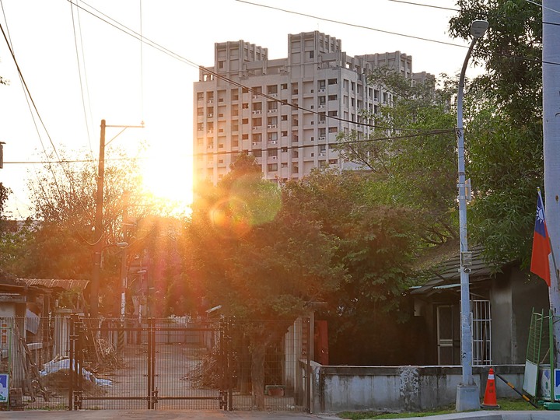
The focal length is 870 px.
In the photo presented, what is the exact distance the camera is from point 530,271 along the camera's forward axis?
929 inches

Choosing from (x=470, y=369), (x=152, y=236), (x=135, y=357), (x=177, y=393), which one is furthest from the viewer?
(x=152, y=236)

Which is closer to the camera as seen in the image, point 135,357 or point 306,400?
point 306,400

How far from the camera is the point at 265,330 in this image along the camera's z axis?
21656mm

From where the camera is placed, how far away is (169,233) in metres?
62.4

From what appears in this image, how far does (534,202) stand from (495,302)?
3568 mm

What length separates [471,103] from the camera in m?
48.4

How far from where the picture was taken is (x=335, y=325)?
26.0 m

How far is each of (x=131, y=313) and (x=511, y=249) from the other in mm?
60452

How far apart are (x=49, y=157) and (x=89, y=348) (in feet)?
75.5

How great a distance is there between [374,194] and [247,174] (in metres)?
16.2

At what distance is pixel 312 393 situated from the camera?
20.4 m

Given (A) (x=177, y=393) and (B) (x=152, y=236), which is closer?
(A) (x=177, y=393)

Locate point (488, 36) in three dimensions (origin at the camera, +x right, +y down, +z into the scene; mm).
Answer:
(5773, -4823, 24141)

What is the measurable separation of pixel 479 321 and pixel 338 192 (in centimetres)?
691

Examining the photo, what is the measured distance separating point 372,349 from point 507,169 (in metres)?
6.94

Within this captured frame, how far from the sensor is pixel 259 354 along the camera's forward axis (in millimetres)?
21984

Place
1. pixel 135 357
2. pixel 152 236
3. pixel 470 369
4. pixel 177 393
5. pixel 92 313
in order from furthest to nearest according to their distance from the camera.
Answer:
pixel 152 236
pixel 135 357
pixel 92 313
pixel 177 393
pixel 470 369

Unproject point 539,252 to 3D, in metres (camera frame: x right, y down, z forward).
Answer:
(5.98, 0.98, 20.06)

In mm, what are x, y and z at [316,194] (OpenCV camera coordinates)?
(1246, -538, 29344)

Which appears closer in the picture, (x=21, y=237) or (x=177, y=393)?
(x=177, y=393)

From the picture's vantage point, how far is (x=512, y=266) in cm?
2369

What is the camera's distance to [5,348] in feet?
73.5
